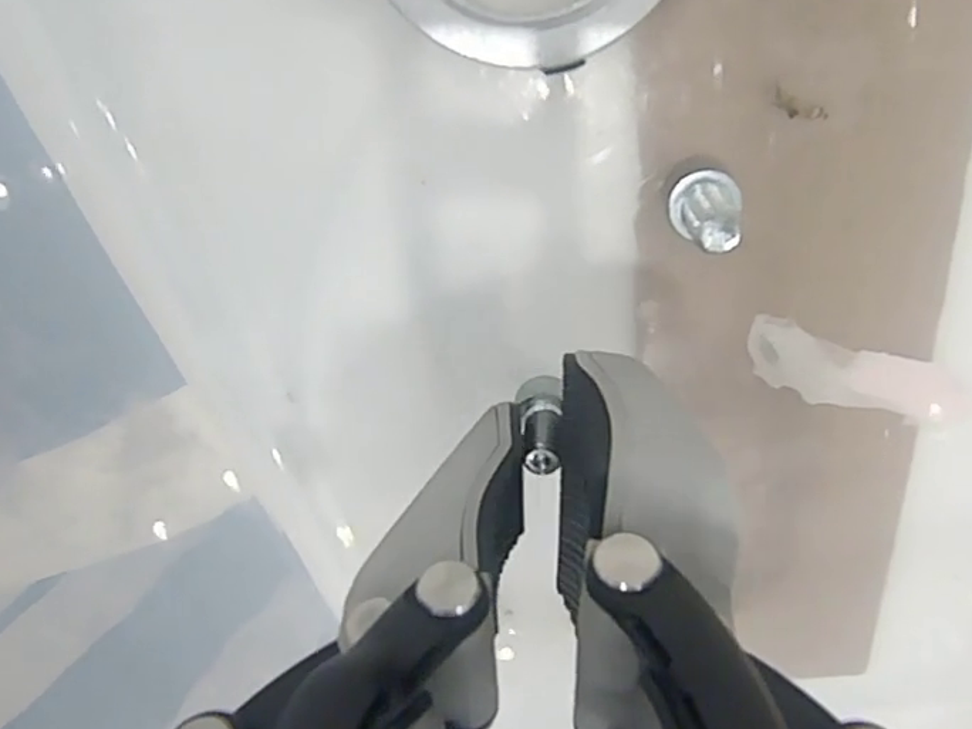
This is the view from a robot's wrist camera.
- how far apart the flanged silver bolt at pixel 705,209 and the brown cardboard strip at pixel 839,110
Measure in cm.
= 2.7
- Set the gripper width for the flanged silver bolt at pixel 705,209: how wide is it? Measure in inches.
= 0.5
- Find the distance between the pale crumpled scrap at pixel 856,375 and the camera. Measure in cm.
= 14.2
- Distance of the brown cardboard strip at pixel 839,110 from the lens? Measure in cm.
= 11.6
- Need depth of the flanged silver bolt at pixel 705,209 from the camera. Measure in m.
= 0.121
